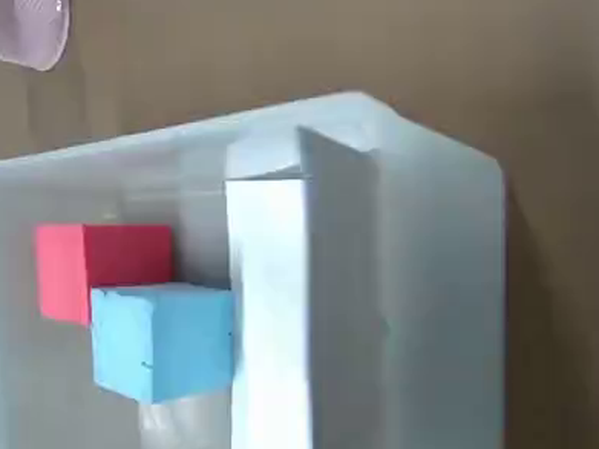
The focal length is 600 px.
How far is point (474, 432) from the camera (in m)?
0.25
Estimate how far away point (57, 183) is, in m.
0.37
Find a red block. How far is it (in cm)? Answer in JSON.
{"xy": [103, 264], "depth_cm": 36.3}
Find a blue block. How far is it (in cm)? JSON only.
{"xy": [164, 340], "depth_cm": 33.3}
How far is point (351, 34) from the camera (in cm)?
30.0
